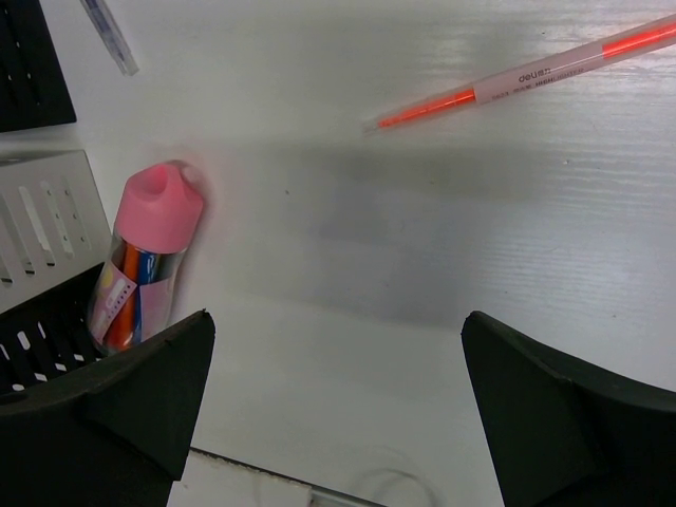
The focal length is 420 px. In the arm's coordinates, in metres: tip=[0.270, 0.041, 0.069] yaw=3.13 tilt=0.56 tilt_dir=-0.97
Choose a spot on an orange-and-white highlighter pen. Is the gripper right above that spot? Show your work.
Orange-and-white highlighter pen: pixel (653, 36)
Going straight down, the gripper lands at: (393, 239)
Error right in the picture ≈ 0.096 m
Error up in the picture ≈ 0.094 m
Picture right, in the arm's axes = (cos(yaw), sin(yaw)) = (cos(3.13), sin(3.13)) = (-1.000, 0.012)
Picture up, in the arm's axes = (-sin(yaw), cos(yaw)) = (-0.012, -1.000)
Move = error right * picture right + error up * picture up = 0.096 * (-1.000, 0.012) + 0.094 * (-0.012, -1.000) = (-0.097, -0.093) m
Goal = tip + move = (0.270, 0.041) + (-0.097, -0.093) = (0.173, -0.052) m
Distance to move = sqrt((-0.097)^2 + (-0.093)^2) = 0.134 m
Lined up (within 0.02 m)? 0.134 >= 0.02, so no
